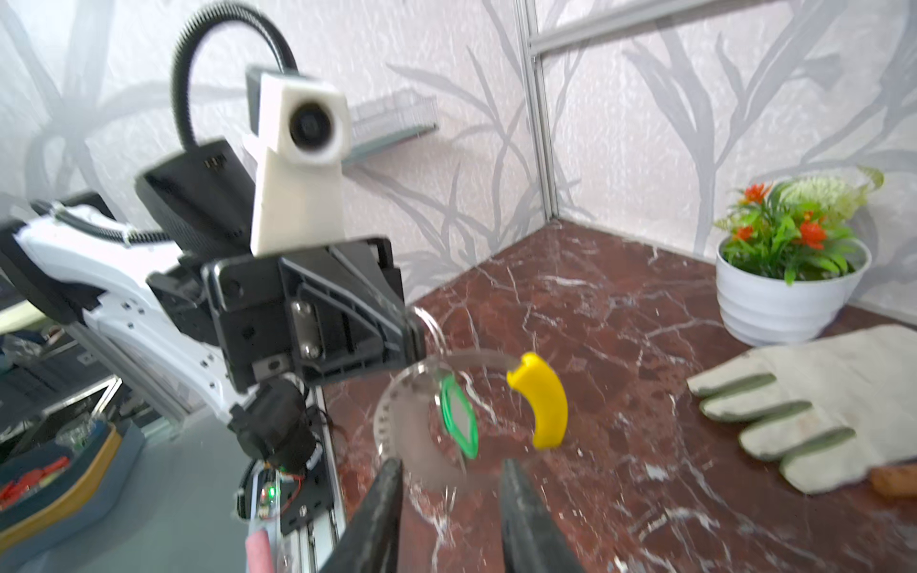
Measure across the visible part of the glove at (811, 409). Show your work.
Actual size ≈ 15.9 cm
Edge pixels: (799, 344), (826, 490)
Apparent size = √((826 - 799)² + (490 - 344)²) = 148 px
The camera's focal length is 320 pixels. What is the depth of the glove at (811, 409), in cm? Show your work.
Distance from the camera = focal length · actual size / apparent size = 320 · 15.9 / 148 = 34.4 cm
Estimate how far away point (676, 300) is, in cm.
53.6
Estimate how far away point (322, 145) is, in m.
0.155
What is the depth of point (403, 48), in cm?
65.3
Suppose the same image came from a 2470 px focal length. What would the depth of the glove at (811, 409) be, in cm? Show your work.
Distance from the camera = focal length · actual size / apparent size = 2470 · 15.9 / 148 = 265.4 cm
